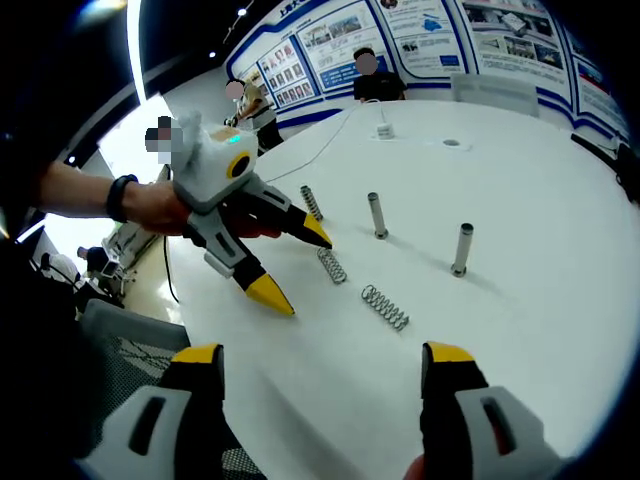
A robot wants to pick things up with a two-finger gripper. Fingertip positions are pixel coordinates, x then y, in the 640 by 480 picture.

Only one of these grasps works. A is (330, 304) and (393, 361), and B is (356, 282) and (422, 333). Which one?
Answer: B

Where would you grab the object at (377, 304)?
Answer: [[351, 284], [426, 333]]

